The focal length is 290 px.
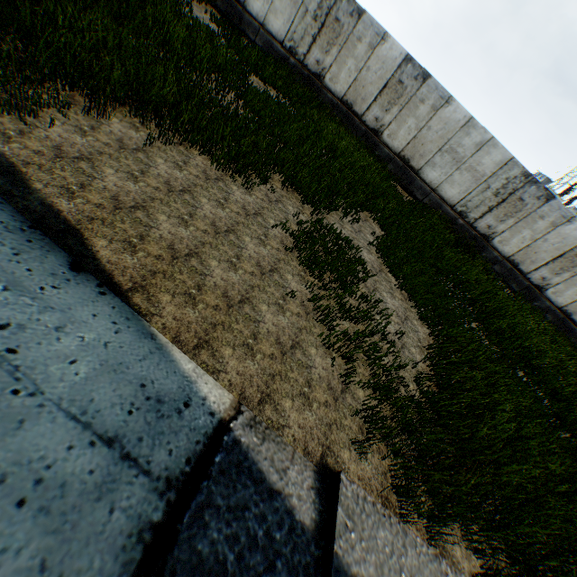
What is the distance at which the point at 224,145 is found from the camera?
6184 millimetres

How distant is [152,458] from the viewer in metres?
2.27

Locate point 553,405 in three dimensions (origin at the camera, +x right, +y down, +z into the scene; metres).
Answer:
(7.50, 3.31, 8.17)

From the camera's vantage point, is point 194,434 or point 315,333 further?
point 315,333

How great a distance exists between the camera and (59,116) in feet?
13.9

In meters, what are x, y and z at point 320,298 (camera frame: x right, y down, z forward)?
(0.58, 0.19, 5.25)

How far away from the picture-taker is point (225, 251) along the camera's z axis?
459cm

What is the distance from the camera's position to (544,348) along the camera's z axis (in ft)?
36.2

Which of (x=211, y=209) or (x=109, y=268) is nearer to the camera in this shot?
(x=109, y=268)

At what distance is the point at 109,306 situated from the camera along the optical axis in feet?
9.93

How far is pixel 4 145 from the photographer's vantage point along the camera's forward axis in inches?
137

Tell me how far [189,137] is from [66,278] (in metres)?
4.27

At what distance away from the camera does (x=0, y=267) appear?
2.55m

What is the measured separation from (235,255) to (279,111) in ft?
24.1

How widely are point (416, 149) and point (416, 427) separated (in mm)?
13001

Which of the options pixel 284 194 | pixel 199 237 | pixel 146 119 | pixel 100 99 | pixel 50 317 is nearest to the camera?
pixel 50 317

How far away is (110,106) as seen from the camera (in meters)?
5.06

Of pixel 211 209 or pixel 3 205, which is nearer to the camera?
pixel 3 205

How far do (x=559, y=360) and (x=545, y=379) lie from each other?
2227 mm

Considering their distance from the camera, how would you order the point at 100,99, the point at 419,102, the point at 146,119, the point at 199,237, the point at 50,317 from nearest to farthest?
the point at 50,317 < the point at 199,237 < the point at 100,99 < the point at 146,119 < the point at 419,102

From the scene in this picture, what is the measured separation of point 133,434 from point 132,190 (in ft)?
11.1

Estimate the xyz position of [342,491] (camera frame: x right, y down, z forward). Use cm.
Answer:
(58, 219, 311)

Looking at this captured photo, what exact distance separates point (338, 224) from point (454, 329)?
4007 mm
